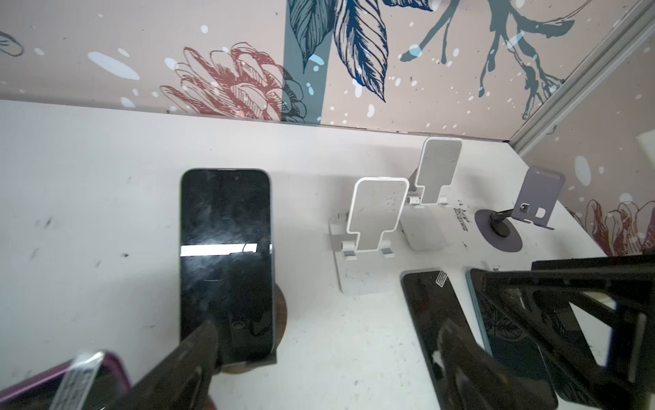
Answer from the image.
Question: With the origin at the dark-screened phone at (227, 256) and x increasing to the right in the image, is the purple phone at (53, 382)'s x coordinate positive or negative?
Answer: negative

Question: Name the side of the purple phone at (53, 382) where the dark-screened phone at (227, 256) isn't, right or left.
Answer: left

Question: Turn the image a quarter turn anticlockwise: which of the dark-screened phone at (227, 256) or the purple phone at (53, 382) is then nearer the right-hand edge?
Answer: the purple phone

